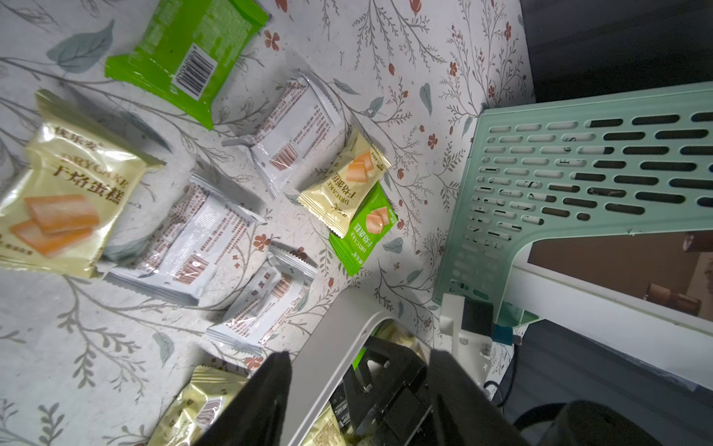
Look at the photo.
- the small green packet at (366, 232) depth value: 25 centimetres
- farther item, the small yellow packet at (343, 181) vs the big green packet at (185, 57): the small yellow packet
- the pale yellow packet at (65, 185) z-depth: 13 centimetres
- farther target (the point at (160, 377), the point at (74, 337)): the point at (160, 377)
- estimated depth of the point at (495, 415): 6 centimetres
- the point at (452, 356) observed depth: 9 centimetres
- measured distance the big green packet at (185, 57) to the pale yellow packet at (65, 185): 9 centimetres
- farthest of the point at (250, 126) and the point at (592, 305): the point at (592, 305)
